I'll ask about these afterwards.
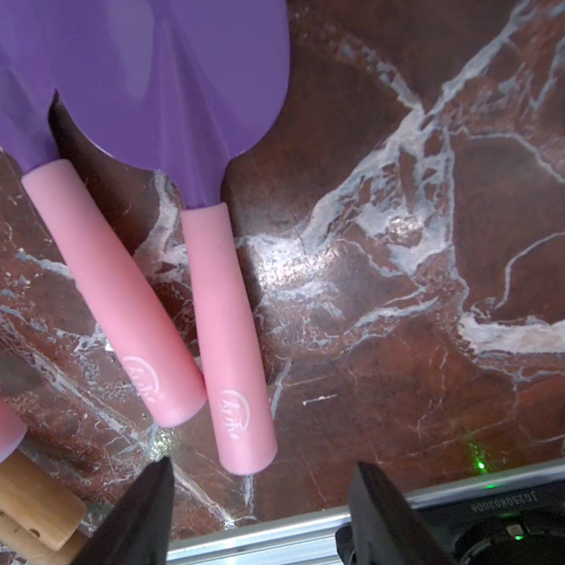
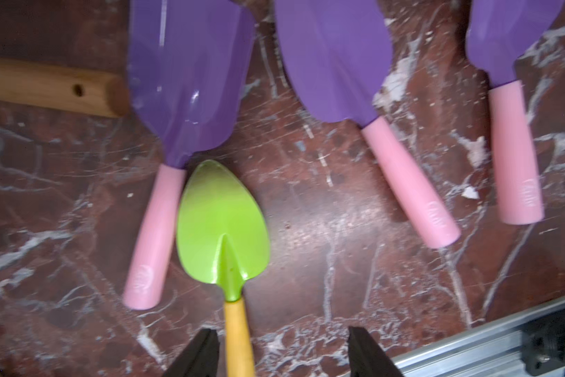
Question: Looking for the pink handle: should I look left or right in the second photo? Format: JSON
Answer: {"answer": "right"}

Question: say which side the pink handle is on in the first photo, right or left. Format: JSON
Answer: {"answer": "left"}

